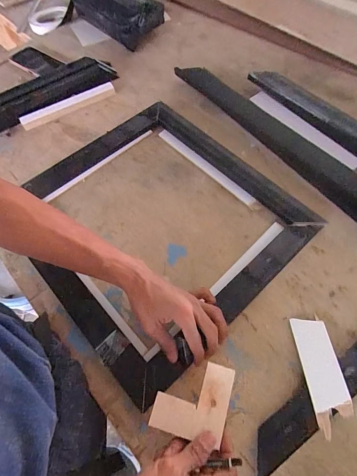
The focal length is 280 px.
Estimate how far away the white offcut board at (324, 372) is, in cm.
40.3
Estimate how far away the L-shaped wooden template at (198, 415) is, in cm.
36.3
